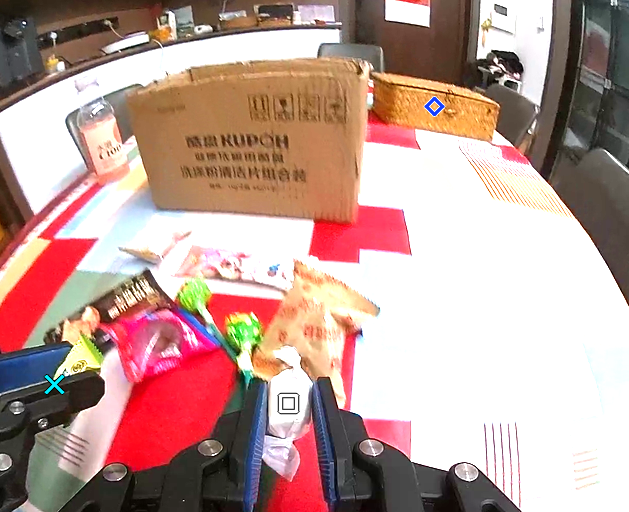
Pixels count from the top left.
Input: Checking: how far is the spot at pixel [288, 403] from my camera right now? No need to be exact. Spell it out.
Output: eleven centimetres
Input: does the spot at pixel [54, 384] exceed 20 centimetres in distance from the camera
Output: no
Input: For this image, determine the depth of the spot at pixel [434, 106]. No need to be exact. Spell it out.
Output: fifty-five centimetres
